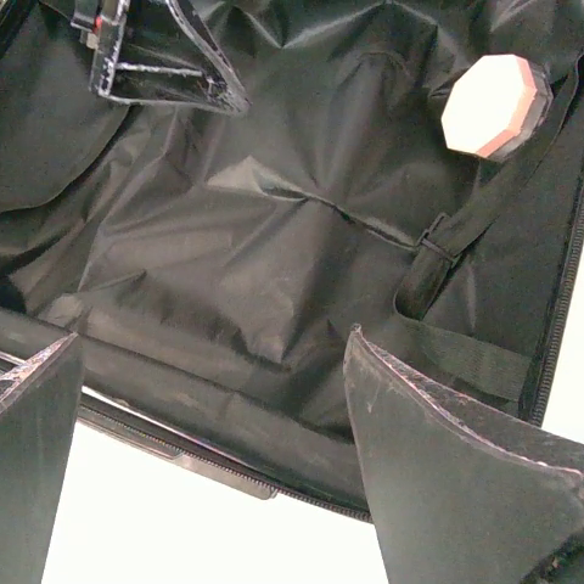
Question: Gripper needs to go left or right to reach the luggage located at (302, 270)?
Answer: Right, no doubt.

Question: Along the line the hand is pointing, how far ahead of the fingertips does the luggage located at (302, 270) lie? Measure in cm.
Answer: Roughly 14.6 centimetres ahead of the tips.

